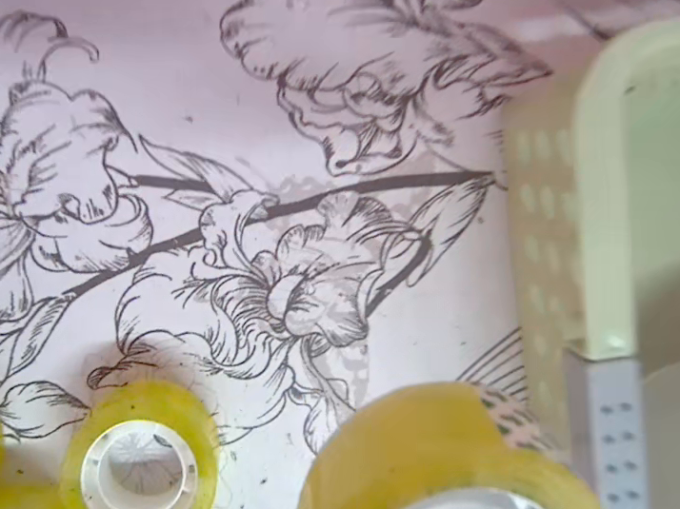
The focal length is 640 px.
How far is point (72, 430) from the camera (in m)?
0.211
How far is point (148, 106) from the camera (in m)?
0.202
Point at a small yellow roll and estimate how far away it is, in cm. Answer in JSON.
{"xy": [143, 446], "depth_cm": 21.4}
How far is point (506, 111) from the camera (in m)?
0.205
